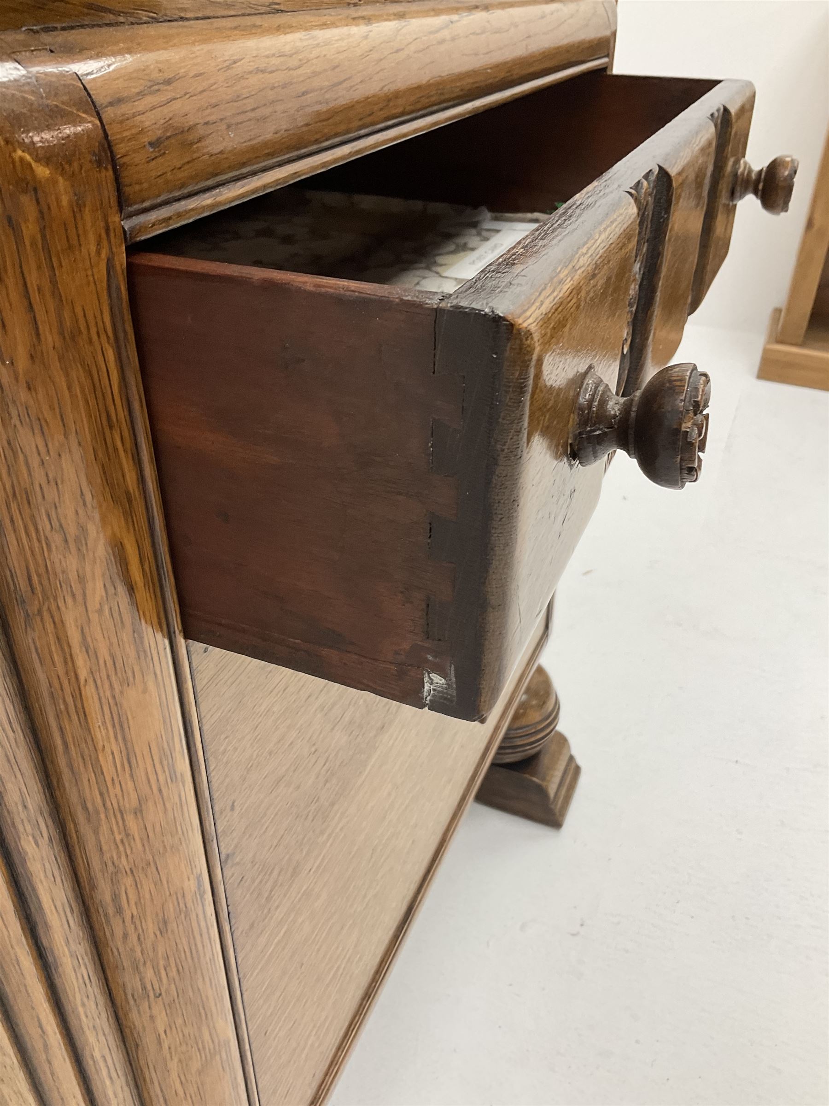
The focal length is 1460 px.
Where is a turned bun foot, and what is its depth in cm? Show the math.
Pixel: (533, 760)
Edges: (528, 817), (540, 665)
Size in pixels = sqrt((540 - 528)^2 + (817 - 665)^2) = 152 px
Real size ≈ 12.3 cm
Depth = focal length * real size / size in pixels = 1460 * 12.3 / 152 = 118.1 cm
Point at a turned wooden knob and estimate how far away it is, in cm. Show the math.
Pixel: (647, 424)
Edges: (575, 423), (708, 425)
Size in pixels = sqrt((708 - 575)^2 + (425 - 423)^2) = 133 px
Real size ≈ 4.2 cm
Depth = focal length * real size / size in pixels = 1460 * 4.2 / 133 = 46.1 cm
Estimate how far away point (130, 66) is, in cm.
41.6
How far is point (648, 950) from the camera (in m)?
1.054
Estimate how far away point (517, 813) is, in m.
1.192
